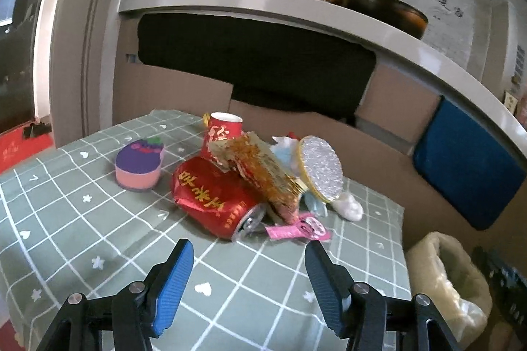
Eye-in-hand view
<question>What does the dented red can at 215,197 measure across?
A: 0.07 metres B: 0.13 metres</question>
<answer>A</answer>
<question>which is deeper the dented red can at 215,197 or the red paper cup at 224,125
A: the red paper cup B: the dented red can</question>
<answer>A</answer>
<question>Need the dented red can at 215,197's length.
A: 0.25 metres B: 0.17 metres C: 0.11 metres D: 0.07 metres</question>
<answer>C</answer>
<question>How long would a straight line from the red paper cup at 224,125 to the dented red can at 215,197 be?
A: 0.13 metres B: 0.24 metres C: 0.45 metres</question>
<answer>A</answer>
